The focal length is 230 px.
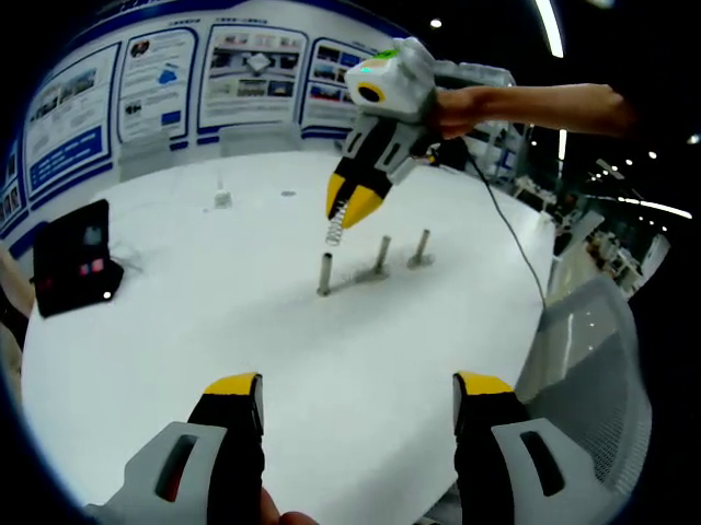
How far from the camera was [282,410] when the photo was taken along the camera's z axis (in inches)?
6.61

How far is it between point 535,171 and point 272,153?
628.5 cm

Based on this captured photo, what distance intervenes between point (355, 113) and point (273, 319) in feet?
9.01

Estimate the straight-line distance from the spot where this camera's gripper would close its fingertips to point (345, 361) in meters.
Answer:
0.11

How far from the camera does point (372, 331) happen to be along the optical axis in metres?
0.26

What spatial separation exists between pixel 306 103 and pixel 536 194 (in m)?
5.25

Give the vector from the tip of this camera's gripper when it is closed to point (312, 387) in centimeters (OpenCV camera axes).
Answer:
(-4.2, 5.2, 7.7)

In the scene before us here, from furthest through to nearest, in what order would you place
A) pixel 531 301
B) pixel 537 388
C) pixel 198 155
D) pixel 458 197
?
pixel 198 155 → pixel 458 197 → pixel 531 301 → pixel 537 388

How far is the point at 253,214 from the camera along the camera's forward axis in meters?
0.43

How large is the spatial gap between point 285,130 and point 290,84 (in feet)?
4.16

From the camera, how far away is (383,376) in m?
0.21

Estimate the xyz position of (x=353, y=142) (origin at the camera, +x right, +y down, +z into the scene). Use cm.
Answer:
(-0.1, -13.5, 22.5)

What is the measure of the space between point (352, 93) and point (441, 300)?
0.956 feet

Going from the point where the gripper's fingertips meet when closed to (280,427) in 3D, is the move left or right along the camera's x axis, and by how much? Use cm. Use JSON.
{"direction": "left", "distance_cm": 6.5}

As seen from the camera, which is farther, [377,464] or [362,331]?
[362,331]

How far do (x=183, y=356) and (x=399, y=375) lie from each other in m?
0.23

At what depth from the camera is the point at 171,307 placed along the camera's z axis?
220 mm

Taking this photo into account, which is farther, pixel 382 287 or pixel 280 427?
pixel 382 287

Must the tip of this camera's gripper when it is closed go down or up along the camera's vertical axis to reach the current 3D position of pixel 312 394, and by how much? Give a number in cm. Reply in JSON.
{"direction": "down", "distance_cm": 5.6}

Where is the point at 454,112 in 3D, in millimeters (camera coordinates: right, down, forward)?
(108, -169, 193)

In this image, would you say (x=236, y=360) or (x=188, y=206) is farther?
(x=188, y=206)

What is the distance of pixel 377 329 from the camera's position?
263 mm

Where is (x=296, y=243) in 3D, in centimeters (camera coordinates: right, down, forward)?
(-9.6, -4.1, 37.6)

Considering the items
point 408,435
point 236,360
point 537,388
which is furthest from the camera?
point 537,388

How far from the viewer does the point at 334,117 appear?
7.095ft

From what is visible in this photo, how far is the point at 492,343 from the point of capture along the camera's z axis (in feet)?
0.87

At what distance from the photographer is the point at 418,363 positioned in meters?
0.23
